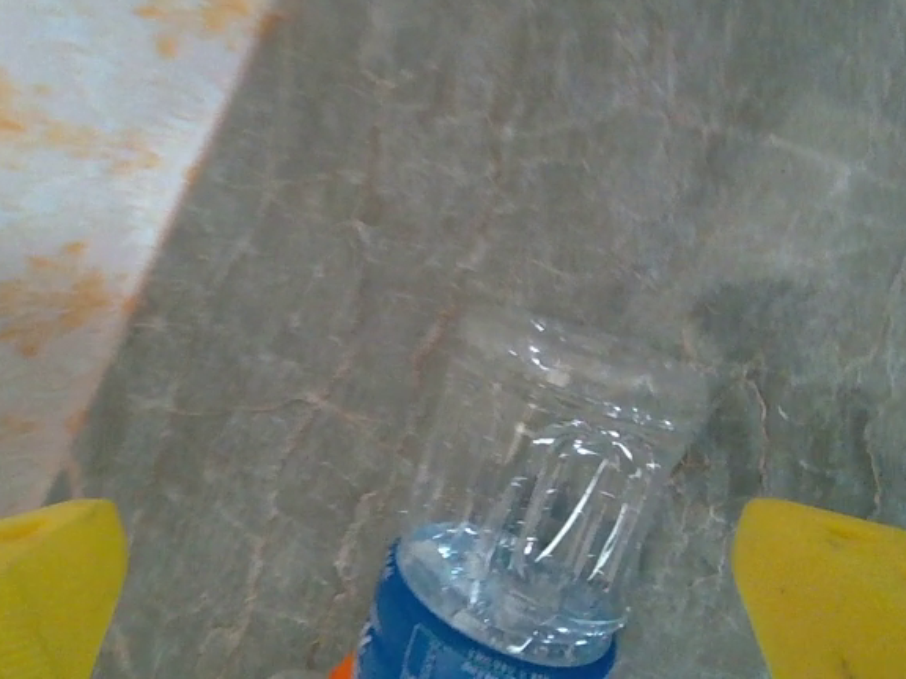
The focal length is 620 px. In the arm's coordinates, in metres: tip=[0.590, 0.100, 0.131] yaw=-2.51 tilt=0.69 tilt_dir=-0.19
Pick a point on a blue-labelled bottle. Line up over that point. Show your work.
Blue-labelled bottle: at (543, 601)
Spot straight below the gripper: (601, 421)
Offset right in the image ≈ 0.001 m
Offset up in the image ≈ -0.031 m
Image right, in the arm's axes = (cos(yaw), sin(yaw)) = (cos(-2.51), sin(-2.51)) = (-0.807, -0.590)
Image up, in the arm's axes = (-sin(yaw), cos(yaw)) = (0.590, -0.807)
Move = offset right × image right + offset up × image up = 0.001 × (-0.807, -0.590) + (-0.031) × (0.590, -0.807) = (-0.019, 0.024) m
Target = tip + move = (0.590, 0.100) + (-0.019, 0.024) = (0.571, 0.124) m
Distance to move = √((-0.019)² + 0.024²) = 0.031 m
Lined up before moving (within 0.02 m)? 0.031 ≥ 0.02, so no
